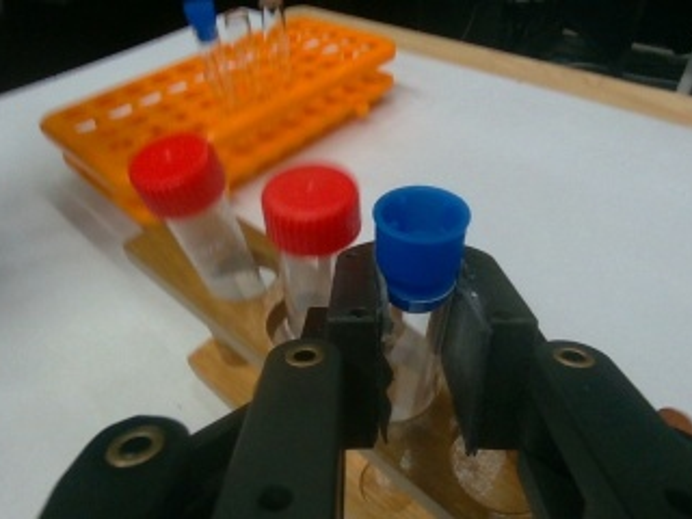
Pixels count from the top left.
Q: Is the spot at pixel (617, 273) farther from the camera than the spot at pixel (70, 33), or is it the other way around?
1. the spot at pixel (617, 273) 2. the spot at pixel (70, 33)
A: 2
Q: Would you say the orange rack at (264, 91) sits under 17 centimetres away from the camera?
1. Yes 2. No
A: 2
Q: How much distance separates the camera from the wooden stand at (232, 366)?
1. 20.6 centimetres 2. 76.7 centimetres 3. 39.8 centimetres
A: 1
Q: Out of the white table at (610, 217) and the blue cap at (420, 293), which one is the farther away?
1. the white table 2. the blue cap
A: 1
Q: Who's closer to the camera, the spot at pixel (360, 347) or the spot at pixel (392, 31)?
1. the spot at pixel (360, 347) 2. the spot at pixel (392, 31)
A: 1
Q: quick check: the spot at pixel (362, 446) or the spot at pixel (213, 355) closer to cam?
1. the spot at pixel (362, 446) 2. the spot at pixel (213, 355)
A: 1
Q: Distance of the spot at pixel (130, 20) from the lens?
1. 60.7 centimetres 2. 108.7 centimetres
A: 2
